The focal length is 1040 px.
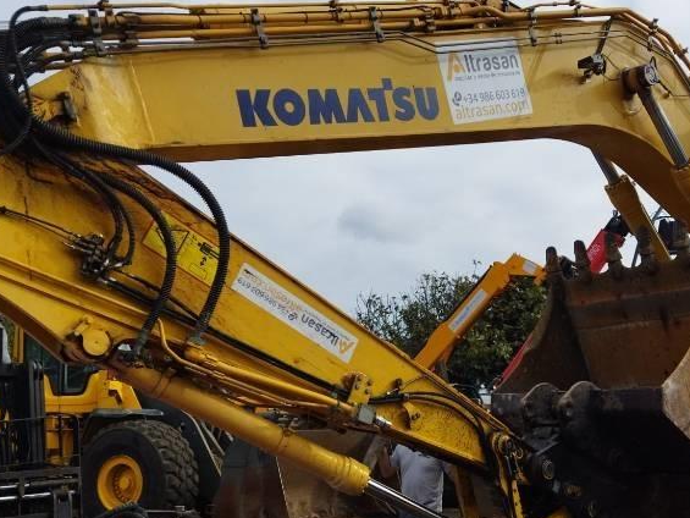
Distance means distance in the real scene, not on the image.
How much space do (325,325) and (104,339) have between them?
3.26 feet

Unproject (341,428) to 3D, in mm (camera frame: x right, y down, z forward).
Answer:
(-17, 781, 4771)

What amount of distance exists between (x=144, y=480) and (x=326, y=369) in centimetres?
660

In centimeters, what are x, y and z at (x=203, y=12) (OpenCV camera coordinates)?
(-59, -103, 451)

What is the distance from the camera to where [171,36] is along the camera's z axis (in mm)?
4465

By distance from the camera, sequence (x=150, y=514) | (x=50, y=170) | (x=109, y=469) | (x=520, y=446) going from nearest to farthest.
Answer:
(x=50, y=170) → (x=520, y=446) → (x=150, y=514) → (x=109, y=469)

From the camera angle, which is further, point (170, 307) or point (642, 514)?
point (642, 514)

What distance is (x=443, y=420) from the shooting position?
4998 mm

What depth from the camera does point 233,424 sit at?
445 cm

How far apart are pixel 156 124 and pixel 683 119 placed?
3102mm

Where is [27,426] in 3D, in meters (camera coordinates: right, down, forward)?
(-2.60, 1.39, 8.76)

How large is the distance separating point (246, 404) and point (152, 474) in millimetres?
6489

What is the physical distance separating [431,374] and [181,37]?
1923 millimetres

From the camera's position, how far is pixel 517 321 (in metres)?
18.1

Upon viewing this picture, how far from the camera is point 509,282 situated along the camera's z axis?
10.4 metres

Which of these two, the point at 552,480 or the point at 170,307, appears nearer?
the point at 170,307

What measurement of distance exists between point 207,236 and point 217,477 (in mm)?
7347

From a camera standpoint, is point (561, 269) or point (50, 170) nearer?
point (50, 170)

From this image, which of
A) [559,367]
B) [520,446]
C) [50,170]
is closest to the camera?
[50,170]

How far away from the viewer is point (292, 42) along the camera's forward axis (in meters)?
4.68

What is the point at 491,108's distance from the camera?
16.7 ft

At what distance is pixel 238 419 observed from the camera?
14.7 ft

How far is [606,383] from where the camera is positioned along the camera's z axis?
6288 mm
